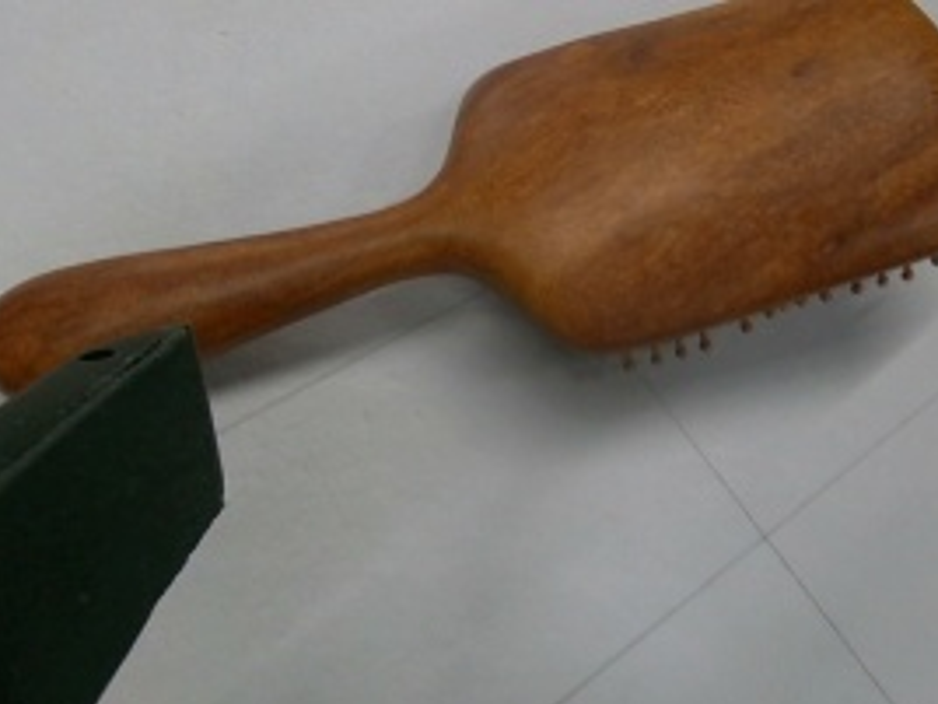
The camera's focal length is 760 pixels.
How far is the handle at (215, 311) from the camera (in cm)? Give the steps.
True size ~ 2.3 cm
Edge pixels: (202, 247), (223, 349)
Size in pixels = sqrt((223 - 202)**2 + (349 - 247)**2) = 104 px
Depth = focal length * true size / size in pixels = 760 * 2.3 / 104 = 16.8 cm
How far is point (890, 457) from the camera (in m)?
0.20
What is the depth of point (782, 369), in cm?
20.7
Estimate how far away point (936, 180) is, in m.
0.17
